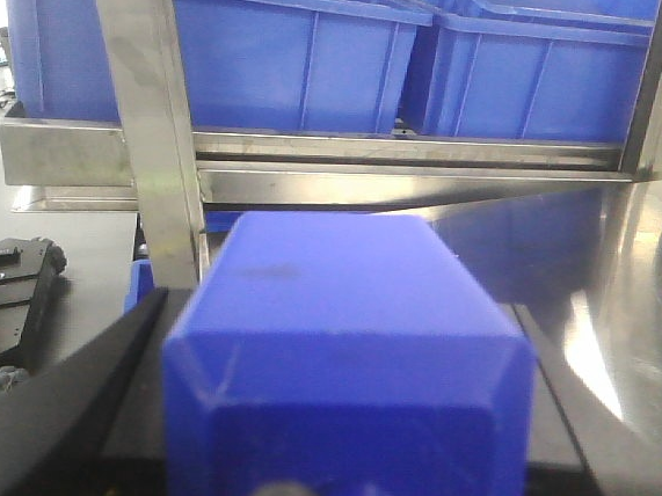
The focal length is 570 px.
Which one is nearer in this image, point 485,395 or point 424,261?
point 485,395

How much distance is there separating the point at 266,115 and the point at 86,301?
1195 mm

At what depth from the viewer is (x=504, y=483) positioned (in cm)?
6.7

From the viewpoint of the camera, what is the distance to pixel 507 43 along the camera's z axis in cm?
67.5

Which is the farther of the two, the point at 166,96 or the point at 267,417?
the point at 166,96

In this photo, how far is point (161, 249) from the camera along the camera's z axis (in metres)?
0.603

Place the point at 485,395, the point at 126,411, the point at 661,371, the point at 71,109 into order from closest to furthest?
the point at 485,395
the point at 126,411
the point at 661,371
the point at 71,109

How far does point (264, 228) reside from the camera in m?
0.107

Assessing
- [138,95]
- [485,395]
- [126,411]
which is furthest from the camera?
[138,95]

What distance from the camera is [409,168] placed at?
0.681 m

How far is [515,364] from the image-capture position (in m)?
0.067

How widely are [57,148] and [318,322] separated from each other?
585 mm

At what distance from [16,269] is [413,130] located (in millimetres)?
1249

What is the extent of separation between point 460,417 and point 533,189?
0.703 m

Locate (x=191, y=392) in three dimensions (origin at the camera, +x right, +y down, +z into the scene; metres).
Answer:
(-0.015, 0.016, 0.064)

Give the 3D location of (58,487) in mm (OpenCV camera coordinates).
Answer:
(-30, 26, 65)

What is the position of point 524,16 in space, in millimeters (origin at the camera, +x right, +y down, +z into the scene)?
(228, -273, 666)

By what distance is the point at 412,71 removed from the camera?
0.730 meters

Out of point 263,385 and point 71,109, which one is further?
point 71,109

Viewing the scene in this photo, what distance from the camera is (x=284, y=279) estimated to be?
0.085 m

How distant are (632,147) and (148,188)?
0.594 metres

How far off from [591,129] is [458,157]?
0.206m

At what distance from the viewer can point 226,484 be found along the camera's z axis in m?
0.067
